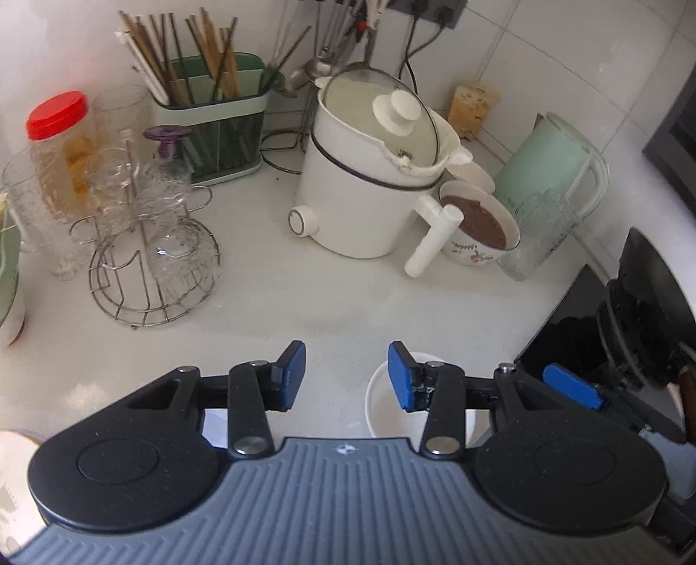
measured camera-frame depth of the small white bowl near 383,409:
319 millimeters.
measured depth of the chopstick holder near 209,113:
343 millimeters.
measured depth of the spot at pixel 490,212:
516 millimeters.
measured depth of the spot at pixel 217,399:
90 millimeters.
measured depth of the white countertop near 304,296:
378 millimeters.
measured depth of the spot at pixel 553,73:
590 millimeters.
